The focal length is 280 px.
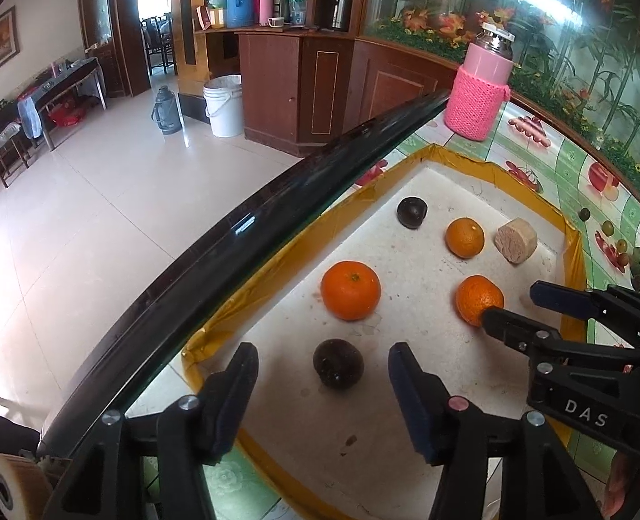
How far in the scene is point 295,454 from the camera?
11.7cm

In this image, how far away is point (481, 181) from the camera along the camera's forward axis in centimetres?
24.0

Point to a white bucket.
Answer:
(224,105)

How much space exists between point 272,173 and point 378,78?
2.386ft

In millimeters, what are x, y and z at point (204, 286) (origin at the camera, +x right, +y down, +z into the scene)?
(-74, 16, 168)

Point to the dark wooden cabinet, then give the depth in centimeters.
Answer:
(299,84), 115.8 centimeters

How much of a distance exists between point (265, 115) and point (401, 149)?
1.37 metres

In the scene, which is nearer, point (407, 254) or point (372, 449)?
point (372, 449)

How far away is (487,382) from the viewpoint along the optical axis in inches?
5.67

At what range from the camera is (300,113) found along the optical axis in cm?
130.1

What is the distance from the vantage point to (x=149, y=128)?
1754 millimetres

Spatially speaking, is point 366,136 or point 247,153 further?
point 247,153

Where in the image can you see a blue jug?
[238,1]

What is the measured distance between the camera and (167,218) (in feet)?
3.90

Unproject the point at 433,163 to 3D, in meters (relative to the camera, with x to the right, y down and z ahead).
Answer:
(0.119, -0.103, 0.265)

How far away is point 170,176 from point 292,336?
156.6 centimetres

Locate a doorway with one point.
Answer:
(153, 12)

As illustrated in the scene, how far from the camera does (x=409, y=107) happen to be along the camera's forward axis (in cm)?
37.2

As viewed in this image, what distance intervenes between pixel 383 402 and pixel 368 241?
4.48 inches

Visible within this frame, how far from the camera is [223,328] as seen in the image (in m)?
0.13

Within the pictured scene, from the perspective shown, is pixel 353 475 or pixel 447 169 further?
pixel 447 169

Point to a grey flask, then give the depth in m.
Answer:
(166, 110), 1.522 m
